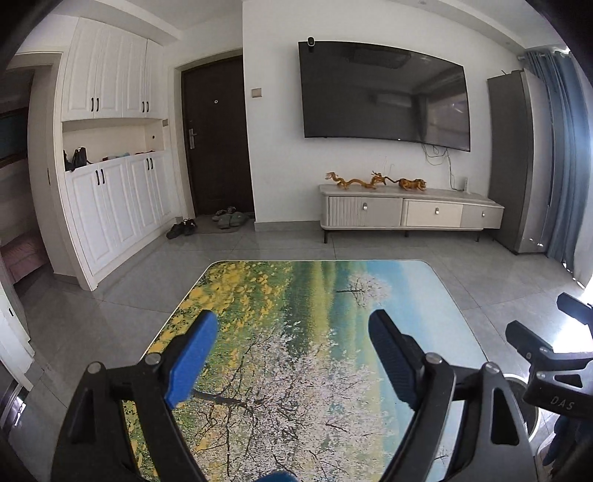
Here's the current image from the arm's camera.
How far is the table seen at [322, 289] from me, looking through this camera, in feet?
1.5
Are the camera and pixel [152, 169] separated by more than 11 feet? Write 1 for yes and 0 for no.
0
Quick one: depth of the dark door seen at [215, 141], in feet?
7.6
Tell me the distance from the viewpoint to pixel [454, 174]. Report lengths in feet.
5.5
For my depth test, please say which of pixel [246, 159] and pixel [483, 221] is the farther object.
pixel [246, 159]
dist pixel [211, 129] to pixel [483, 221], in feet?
9.9
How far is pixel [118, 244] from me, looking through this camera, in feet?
5.2
